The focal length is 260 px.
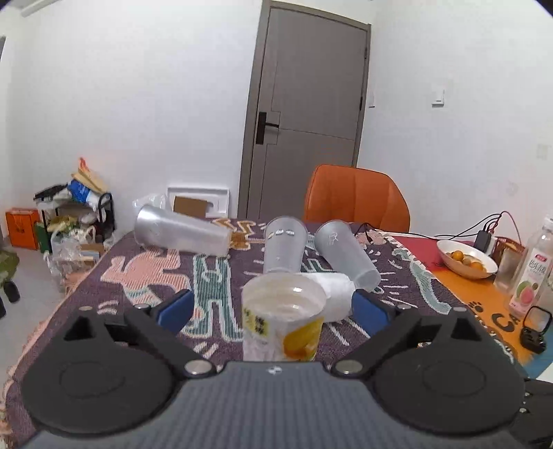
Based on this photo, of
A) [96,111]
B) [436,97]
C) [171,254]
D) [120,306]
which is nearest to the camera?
[120,306]

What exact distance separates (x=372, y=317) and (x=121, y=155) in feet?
6.470

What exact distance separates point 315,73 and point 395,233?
1.441m

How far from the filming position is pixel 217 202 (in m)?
1.809

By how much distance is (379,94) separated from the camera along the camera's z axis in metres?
1.526

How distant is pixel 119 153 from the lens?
5.176 ft

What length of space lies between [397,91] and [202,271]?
1.595 metres

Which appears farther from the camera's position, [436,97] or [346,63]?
[346,63]

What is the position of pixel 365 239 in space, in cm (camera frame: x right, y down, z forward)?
(23.4, 2.4, 63.5)

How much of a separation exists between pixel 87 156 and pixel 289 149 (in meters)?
1.558

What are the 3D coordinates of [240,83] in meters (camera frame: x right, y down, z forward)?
(-0.239, -1.026, 1.567)

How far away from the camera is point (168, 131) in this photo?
5.258ft

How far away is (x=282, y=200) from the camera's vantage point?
192.0 cm

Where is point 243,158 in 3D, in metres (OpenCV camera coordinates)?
(-0.216, -0.508, 1.760)

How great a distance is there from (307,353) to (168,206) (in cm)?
172.1

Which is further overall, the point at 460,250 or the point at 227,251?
the point at 460,250

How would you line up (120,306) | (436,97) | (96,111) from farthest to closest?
(96,111) → (436,97) → (120,306)

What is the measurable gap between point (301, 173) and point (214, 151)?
25.71 inches

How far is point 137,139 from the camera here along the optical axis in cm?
157.2

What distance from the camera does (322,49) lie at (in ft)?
5.044

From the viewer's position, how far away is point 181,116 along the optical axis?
5.198ft

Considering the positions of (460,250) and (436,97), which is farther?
(436,97)

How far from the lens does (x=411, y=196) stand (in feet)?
4.206
